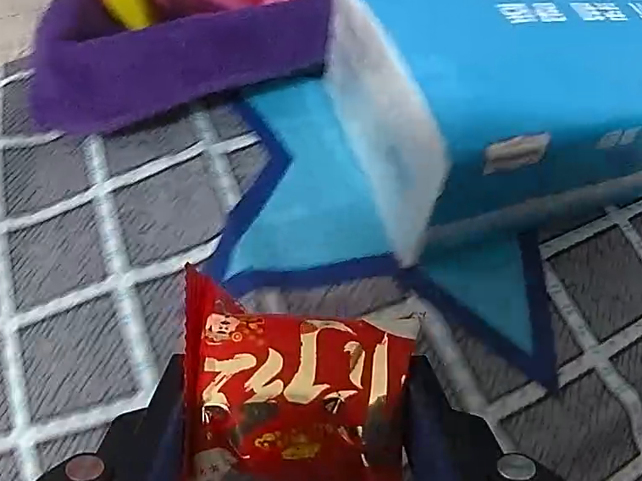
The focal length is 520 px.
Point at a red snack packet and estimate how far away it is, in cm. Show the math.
Location: (296, 402)
Endpoints: (186, 388), (400, 403)
Size in pixels = √((400 − 186)² + (403 − 388)²) = 215 px
Real size ≈ 4.3 cm
Depth = focal length × real size / size in pixels = 520 × 4.3 / 215 = 10.4 cm
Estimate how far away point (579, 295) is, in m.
0.148
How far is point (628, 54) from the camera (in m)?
0.127
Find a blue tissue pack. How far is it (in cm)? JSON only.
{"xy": [502, 92], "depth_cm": 11.8}
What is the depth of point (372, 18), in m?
0.136
